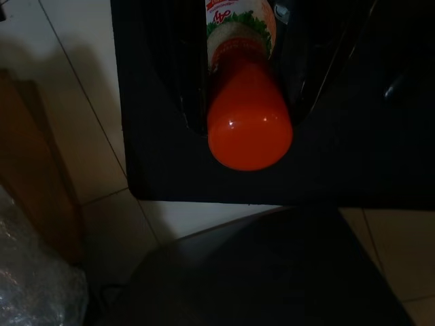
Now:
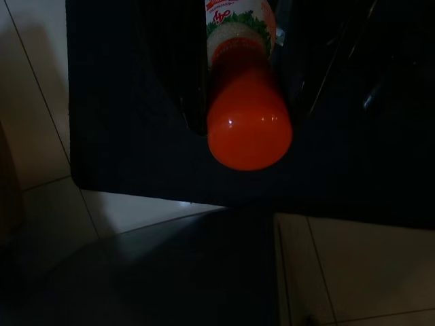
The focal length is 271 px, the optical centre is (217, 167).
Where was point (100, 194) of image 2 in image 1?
[157, 203]
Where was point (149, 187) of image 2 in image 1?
[206, 193]
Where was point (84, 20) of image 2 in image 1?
[132, 37]
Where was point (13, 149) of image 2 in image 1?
[68, 168]
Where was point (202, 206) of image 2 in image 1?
[259, 207]
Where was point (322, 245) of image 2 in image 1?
[376, 232]
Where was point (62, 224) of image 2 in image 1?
[121, 234]
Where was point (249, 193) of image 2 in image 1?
[305, 191]
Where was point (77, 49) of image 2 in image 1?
[126, 67]
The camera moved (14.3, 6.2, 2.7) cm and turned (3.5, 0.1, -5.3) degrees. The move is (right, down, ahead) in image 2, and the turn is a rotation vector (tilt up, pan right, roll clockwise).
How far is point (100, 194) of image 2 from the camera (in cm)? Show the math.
In image 1: (157, 203)
Lens distortion: small
Without the rotation = (157, 203) rotated by (-3.5, -0.1, 5.3) degrees = (152, 214)
Shift in x = 152 - 100 = 52 px
Pixels from centre = 152 - 217 = -65 px
Depth = (focal length * move right - pixels from centre * move ahead) / shift = (271 * 14.3 - (-65) * 2.7) / 52 = (3875.3 - (-175.5)) / 52 = 4050.8 / 52 = 77.9 cm
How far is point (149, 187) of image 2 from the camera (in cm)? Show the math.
In image 1: (206, 193)
Lens distortion: small
Without the rotation = (206, 193) rotated by (-3.5, -0.1, 5.3) degrees = (202, 209)
Shift in x = 202 - 149 = 53 px
Pixels from centre = 202 - 217 = -15 px
Depth = (focal length * move right - pixels from centre * move ahead) / shift = (271 * 14.3 - (-15) * 2.7) / 53 = (3875.3 - (-40.5)) / 53 = 3915.8 / 53 = 73.9 cm
